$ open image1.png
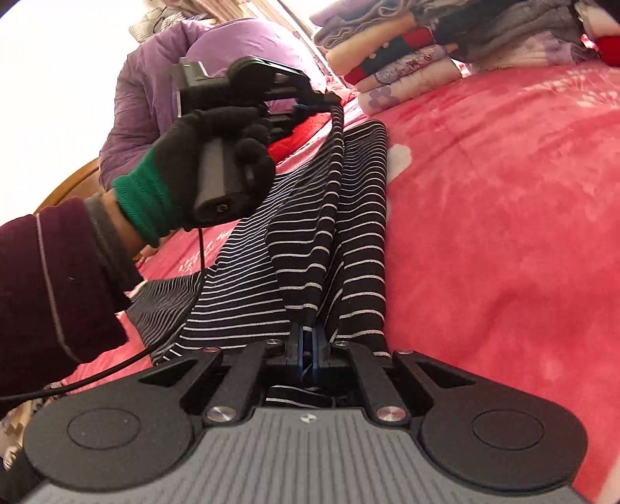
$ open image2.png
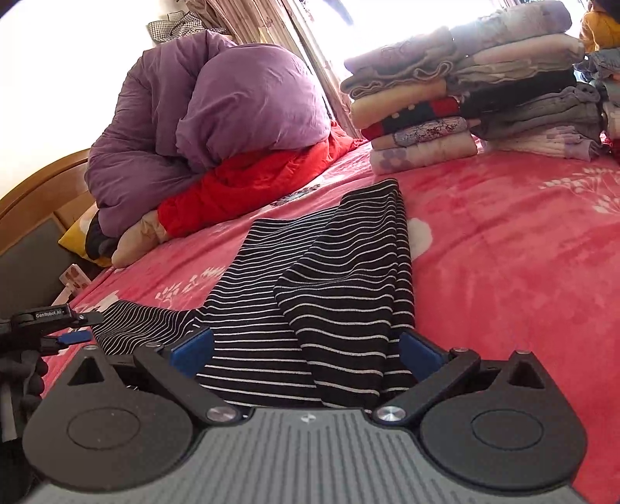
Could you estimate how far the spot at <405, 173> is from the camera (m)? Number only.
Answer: 0.446
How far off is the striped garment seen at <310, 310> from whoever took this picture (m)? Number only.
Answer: 0.213
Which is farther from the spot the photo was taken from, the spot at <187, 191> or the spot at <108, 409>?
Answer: spot at <187, 191>
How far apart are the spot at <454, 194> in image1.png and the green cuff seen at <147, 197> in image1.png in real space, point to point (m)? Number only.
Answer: 0.217
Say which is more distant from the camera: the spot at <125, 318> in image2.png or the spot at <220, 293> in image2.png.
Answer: spot at <125, 318> in image2.png
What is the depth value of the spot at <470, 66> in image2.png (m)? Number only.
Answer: 0.324
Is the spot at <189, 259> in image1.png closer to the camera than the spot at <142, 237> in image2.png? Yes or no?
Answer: Yes
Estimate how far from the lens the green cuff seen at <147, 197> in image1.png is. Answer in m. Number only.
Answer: 0.175
